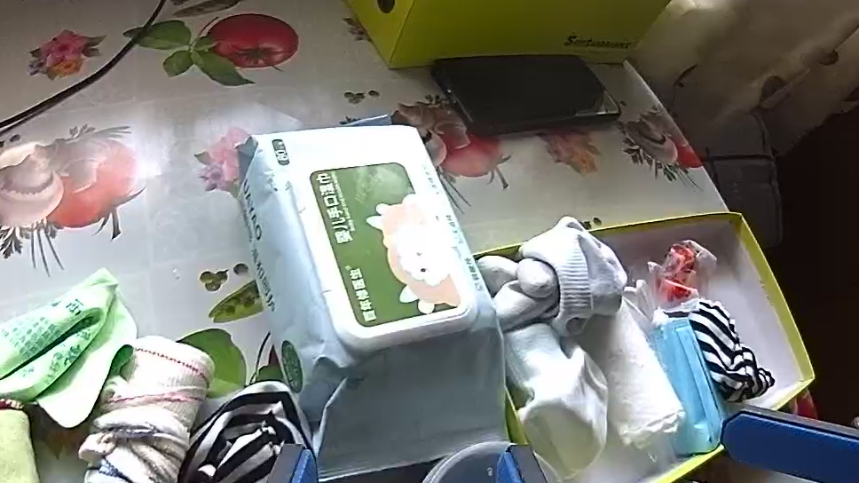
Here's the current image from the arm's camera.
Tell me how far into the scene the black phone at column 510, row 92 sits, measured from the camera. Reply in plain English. 393 mm from the camera.
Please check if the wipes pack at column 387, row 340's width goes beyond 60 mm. yes
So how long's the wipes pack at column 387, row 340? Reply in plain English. About 167 mm.
